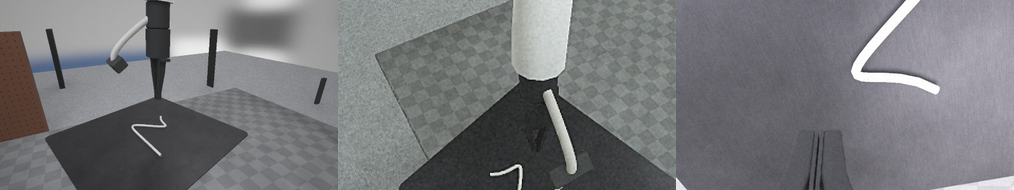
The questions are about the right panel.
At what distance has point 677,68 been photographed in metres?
0.22

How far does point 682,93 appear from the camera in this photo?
9.14 inches

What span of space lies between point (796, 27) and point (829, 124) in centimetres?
8.3

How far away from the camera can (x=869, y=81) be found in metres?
0.22

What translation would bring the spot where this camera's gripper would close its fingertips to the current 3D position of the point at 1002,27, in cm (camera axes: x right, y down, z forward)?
(10.9, -6.1, 7.9)

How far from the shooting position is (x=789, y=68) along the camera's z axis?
219mm

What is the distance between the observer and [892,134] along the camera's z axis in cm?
25.2

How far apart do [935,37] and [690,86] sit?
0.18 meters

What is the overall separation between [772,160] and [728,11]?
5.23 inches

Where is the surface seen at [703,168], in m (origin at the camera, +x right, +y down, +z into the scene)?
(-0.125, 0.065, 0.277)

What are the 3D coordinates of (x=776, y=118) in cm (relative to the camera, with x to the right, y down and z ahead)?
(-5.3, 1.8, 24.4)

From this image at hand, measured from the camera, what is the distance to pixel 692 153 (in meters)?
0.27

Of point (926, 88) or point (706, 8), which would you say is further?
point (926, 88)

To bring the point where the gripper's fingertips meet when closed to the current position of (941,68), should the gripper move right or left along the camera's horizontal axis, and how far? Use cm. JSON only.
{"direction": "right", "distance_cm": 7.6}

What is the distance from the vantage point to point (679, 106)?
239 millimetres

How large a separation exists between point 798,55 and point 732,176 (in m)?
0.14

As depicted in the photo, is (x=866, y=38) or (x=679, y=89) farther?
(x=679, y=89)

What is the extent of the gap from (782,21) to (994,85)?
154 millimetres

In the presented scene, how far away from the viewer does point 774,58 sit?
0.704ft

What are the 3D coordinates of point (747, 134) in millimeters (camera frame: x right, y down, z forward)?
(-79, 32, 254)

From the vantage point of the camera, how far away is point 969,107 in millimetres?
235

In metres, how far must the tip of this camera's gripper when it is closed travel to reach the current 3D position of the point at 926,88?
0.12

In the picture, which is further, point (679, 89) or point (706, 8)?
point (679, 89)

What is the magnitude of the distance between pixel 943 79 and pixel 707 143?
0.20 metres
